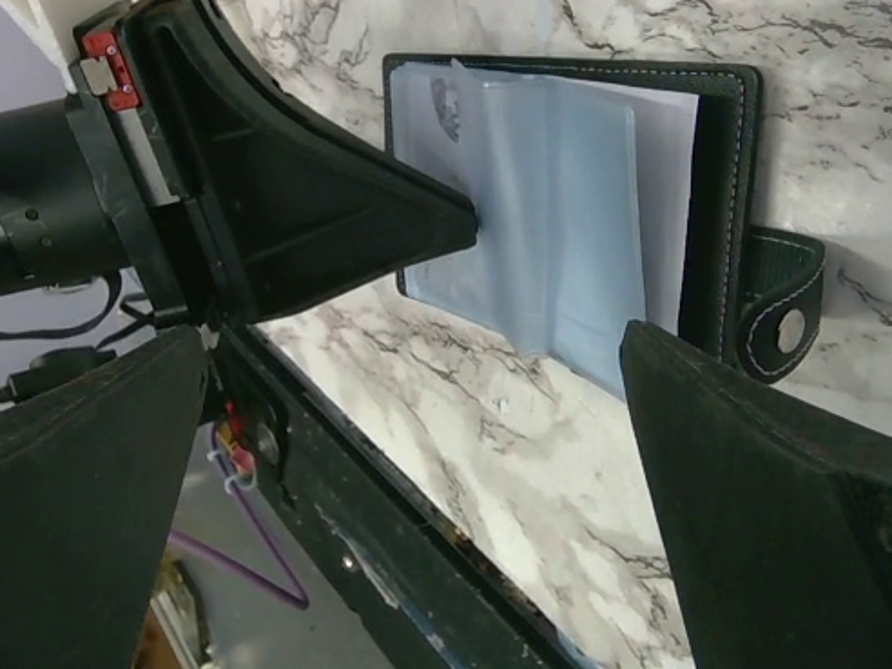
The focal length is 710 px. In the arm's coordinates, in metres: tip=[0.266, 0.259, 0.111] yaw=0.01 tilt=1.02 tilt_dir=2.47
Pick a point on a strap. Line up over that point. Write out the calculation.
Strap: pixel (784, 263)
Spot straight below the gripper: (643, 259)
Error right in the image: about 0.032 m
Error up in the image: about 0.005 m
Image right, in the arm's axes = (cos(yaw), sin(yaw)) = (cos(0.01), sin(0.01)) = (1.000, 0.010)
Image up, in the arm's axes = (-sin(yaw), cos(yaw)) = (-0.010, 1.000)
Move = error right * image right + error up * image up = 0.032 * (1.000, 0.010) + 0.005 * (-0.010, 1.000) = (0.032, 0.005) m
Goal = tip + move = (0.266, 0.259) + (0.032, 0.005) = (0.298, 0.264) m
Distance to move = sqrt(0.032^2 + 0.005^2) = 0.032 m
Lined up before moving (within 0.02 m)? 0.032 >= 0.02, so no
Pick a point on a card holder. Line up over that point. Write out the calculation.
Card holder: pixel (744, 281)
Spot straight below the gripper: (643, 259)
Error right in the image: about 0.022 m
Error up in the image: about -0.003 m
Image right, in the arm's axes = (cos(yaw), sin(yaw)) = (cos(0.01), sin(0.01)) = (1.000, 0.010)
Image up, in the arm's axes = (-sin(yaw), cos(yaw)) = (-0.010, 1.000)
Move = error right * image right + error up * image up = 0.022 * (1.000, 0.010) + (-0.003) * (-0.010, 1.000) = (0.022, -0.003) m
Goal = tip + move = (0.266, 0.259) + (0.022, -0.003) = (0.288, 0.256) m
Distance to move = sqrt(0.022^2 + (-0.003)^2) = 0.022 m
Lined up before moving (within 0.02 m)? 0.022 >= 0.02, so no
